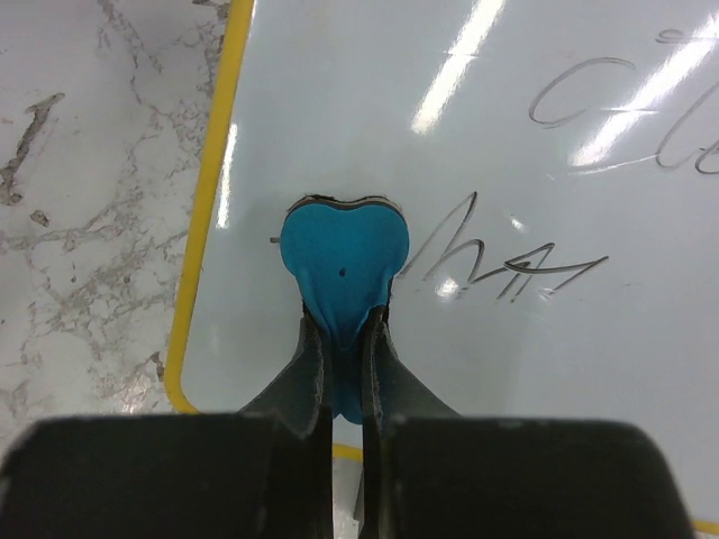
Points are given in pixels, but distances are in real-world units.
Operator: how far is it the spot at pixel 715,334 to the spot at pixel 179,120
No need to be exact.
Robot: Roughly 25 cm
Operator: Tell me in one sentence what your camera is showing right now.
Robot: My black gripper is holding a blue object with a rounded, heart-like top over a glossy whiteboard with dark scribbles on it, which lies on a marbled surface.
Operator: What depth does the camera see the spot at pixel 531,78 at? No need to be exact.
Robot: Roughly 13 cm
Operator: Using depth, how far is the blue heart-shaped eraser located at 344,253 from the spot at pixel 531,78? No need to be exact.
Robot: Roughly 8 cm
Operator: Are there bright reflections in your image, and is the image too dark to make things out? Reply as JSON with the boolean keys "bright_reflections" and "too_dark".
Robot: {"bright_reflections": true, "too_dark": false}
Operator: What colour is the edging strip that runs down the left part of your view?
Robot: The edging strip is yellow.
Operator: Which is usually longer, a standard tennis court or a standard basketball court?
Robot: A basketball court is usually longer than a tennis court.
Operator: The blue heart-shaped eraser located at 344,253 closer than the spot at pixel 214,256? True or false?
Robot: True
